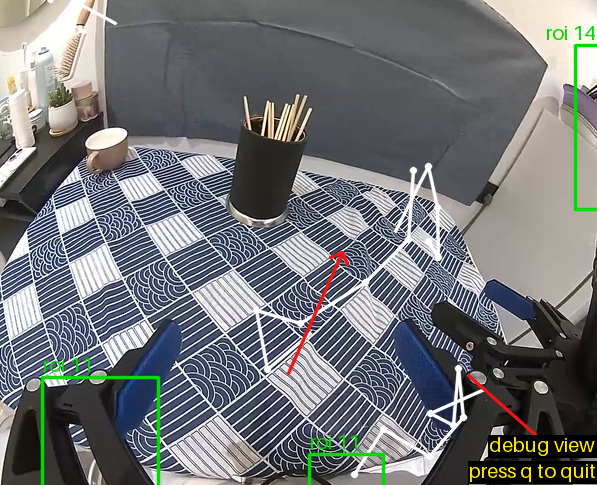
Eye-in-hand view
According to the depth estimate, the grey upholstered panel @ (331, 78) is 20.3 in from the camera.
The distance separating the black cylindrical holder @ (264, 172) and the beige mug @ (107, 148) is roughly 13.3 in.
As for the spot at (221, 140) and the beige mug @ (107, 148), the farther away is the spot at (221, 140).
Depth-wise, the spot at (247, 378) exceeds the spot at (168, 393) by 1.6 in.
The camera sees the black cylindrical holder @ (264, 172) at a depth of 15.4 in.
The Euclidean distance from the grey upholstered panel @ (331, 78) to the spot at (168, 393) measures 25.4 in.
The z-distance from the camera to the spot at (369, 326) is 14.9 in.
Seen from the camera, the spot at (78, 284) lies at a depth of 11.1 in.
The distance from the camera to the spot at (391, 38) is 17.1 in.
